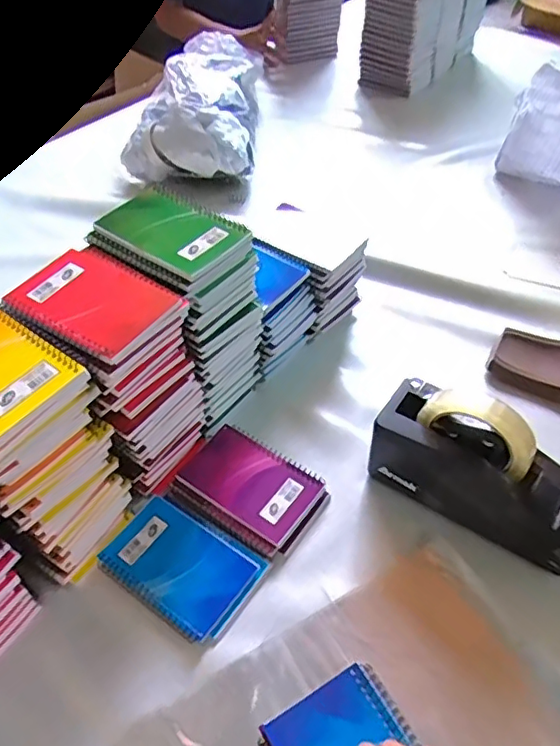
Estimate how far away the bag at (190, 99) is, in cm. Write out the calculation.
Edges: (205, 32), (205, 179)
Real size ~ 26.6 cm
Size in pixels = 179 - 32 = 147 px
Focal length ~ 580 px
Depth = focal length * real size / size in pixels = 580 * 26.6 / 147 = 105.0 cm
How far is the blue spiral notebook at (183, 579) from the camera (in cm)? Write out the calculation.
Edges: (126, 525), (238, 608)
Real size ~ 13.0 cm
Size in pixels = sqrt((238 - 126)**2 + (608 - 525)**2) = 139 px
Depth = focal length * real size / size in pixels = 580 * 13.0 / 139 = 54.2 cm
